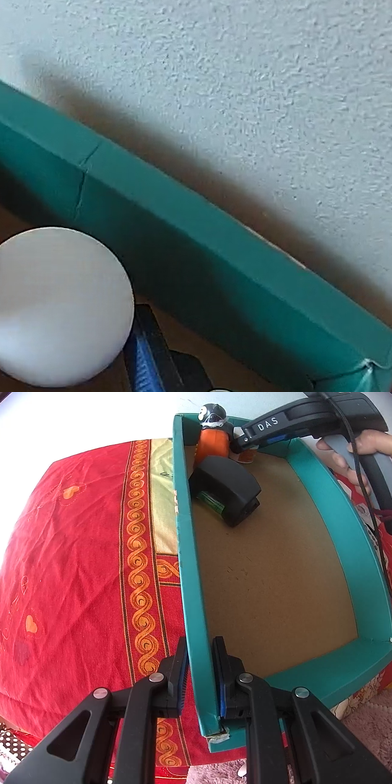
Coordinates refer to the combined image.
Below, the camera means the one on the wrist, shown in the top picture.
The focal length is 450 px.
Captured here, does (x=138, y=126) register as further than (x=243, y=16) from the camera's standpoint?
Yes

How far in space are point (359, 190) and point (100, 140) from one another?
7.1 cm

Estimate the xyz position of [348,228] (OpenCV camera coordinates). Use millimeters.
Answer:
(46, 9, 128)

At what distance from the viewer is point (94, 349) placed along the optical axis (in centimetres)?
9.8

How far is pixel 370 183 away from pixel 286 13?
49 mm

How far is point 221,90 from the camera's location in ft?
0.378

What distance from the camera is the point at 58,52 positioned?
0.426 ft

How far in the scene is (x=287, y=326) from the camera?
4.66 inches

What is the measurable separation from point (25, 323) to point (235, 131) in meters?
0.074

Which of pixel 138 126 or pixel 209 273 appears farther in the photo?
pixel 138 126

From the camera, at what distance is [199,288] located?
0.128m

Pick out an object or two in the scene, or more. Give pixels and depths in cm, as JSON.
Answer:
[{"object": "white ball", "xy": [53, 307], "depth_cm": 9.7}]

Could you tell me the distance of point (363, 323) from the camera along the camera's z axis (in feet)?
0.379

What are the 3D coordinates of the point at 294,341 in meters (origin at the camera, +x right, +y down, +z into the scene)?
(0.030, 0.040, 0.122)

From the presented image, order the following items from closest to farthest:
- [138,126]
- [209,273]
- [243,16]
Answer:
1. [243,16]
2. [209,273]
3. [138,126]

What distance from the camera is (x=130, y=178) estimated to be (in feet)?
0.369

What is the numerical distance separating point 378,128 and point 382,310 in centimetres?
7.2

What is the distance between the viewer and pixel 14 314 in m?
0.094
